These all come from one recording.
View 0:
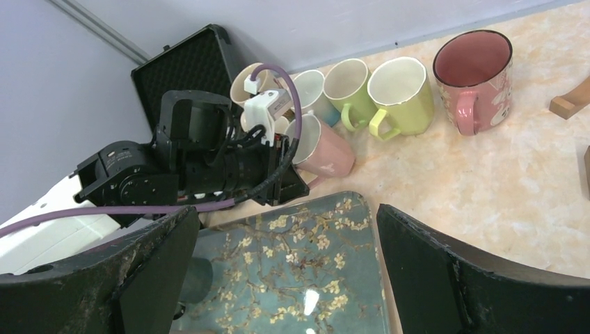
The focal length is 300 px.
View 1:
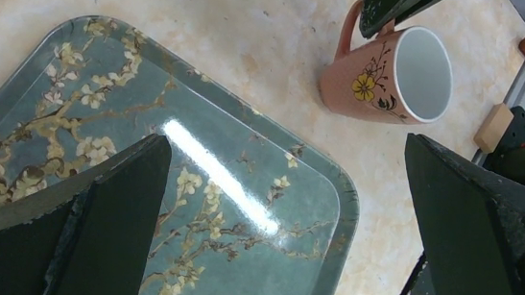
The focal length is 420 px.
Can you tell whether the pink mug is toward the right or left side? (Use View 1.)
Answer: right
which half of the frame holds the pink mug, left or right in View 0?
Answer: right
